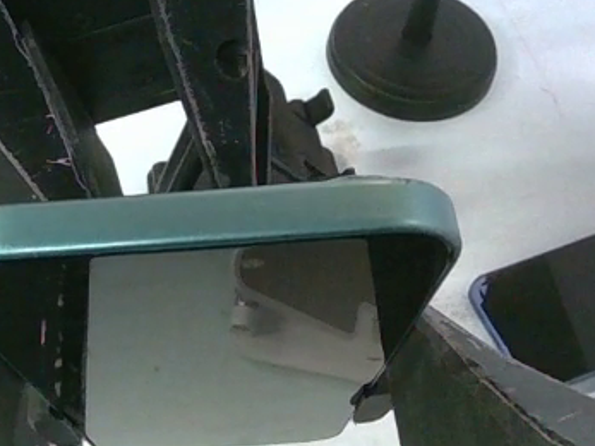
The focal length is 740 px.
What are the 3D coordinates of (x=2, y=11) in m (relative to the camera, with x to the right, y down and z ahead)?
(-0.058, -0.042, 0.140)

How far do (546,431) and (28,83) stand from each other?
121 millimetres

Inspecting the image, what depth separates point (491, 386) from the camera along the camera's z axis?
0.098 metres

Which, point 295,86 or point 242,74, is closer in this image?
point 242,74

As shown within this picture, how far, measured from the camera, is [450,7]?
522mm

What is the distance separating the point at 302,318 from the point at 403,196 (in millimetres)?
30

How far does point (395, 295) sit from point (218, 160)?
0.081 m

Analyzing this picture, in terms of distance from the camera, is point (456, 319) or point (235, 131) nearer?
point (235, 131)

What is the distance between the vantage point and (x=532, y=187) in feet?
1.541

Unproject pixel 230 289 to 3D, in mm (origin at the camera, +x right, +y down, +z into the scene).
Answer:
(-10, 9, 102)

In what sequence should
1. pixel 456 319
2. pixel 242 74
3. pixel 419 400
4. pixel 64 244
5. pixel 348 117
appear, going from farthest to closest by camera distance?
1. pixel 348 117
2. pixel 456 319
3. pixel 242 74
4. pixel 419 400
5. pixel 64 244

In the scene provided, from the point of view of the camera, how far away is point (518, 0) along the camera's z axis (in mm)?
558

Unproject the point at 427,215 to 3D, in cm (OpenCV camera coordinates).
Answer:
(1.6, -0.1, 9.4)

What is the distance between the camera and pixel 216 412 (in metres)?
0.150

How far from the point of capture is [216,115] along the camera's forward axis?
0.169 m

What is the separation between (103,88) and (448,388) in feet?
0.373

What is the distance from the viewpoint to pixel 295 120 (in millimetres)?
391

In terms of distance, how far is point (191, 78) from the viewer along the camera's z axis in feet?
0.531

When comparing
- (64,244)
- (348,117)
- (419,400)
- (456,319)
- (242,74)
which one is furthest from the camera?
(348,117)

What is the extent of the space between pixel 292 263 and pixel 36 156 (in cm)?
9.3

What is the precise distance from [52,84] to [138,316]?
0.252ft

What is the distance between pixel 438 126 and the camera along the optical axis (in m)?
0.488

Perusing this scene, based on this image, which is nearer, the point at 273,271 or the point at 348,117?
the point at 273,271
